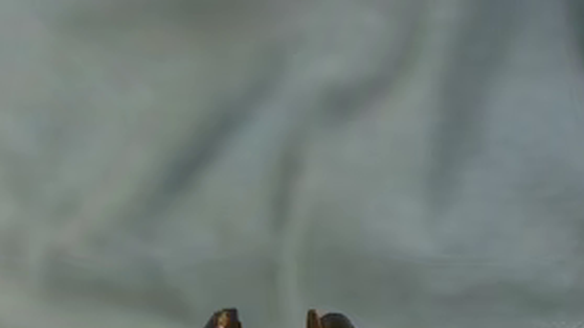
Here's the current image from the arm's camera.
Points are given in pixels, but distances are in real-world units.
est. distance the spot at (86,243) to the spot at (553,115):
163 mm.
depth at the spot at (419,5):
173 mm.
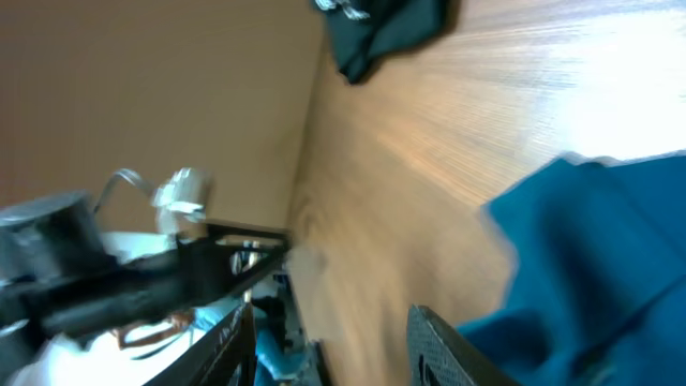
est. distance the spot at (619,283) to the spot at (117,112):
842 mm.
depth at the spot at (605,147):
196 mm.
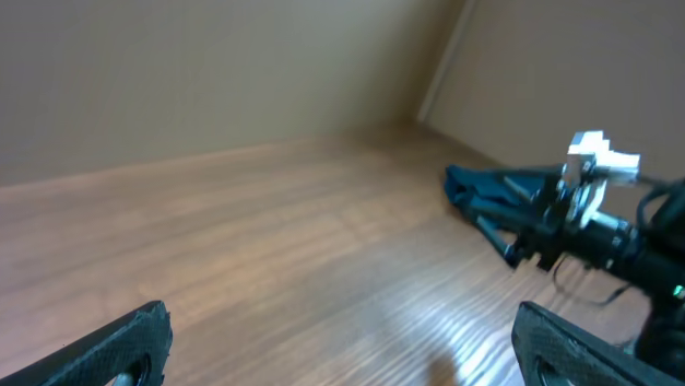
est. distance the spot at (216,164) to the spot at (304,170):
176 mm.
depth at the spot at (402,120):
1119 mm.
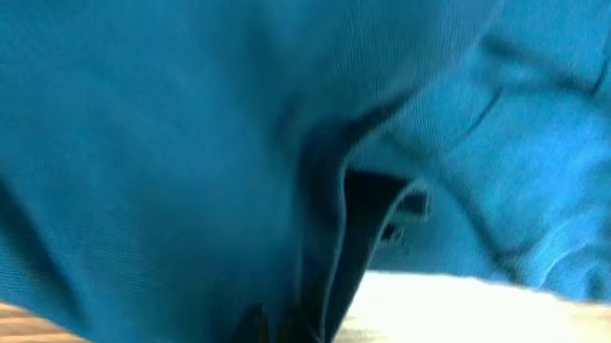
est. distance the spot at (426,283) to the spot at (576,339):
175 mm.
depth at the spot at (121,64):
141 mm.
